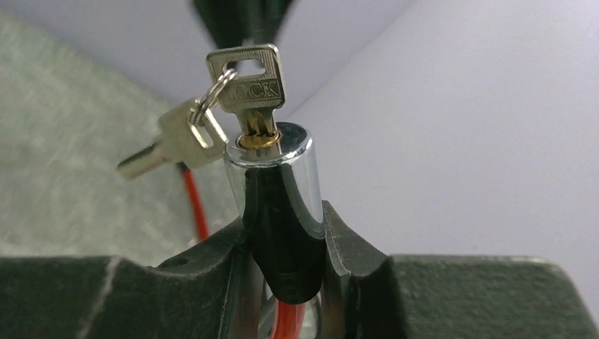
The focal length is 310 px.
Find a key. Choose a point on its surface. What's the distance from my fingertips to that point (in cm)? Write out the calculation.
Where the fingertips would meet: at (293, 206), depth ≈ 14.9 cm
Key: at (252, 95), depth ≈ 8.4 cm
Ahead = object depth − fingertip depth = 8.4 − 14.9 = -6.5 cm
Right of the fingertips ≈ -0.9 cm
Down from the fingertips ≈ -3.8 cm
Straight-line distance = √(ahead² + right² + down²) = √((-6.5)² + (-0.9)² + (-3.8)²) = 7.6 cm
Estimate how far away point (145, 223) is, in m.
0.369
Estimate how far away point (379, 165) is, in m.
0.612
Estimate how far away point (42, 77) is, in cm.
38.9
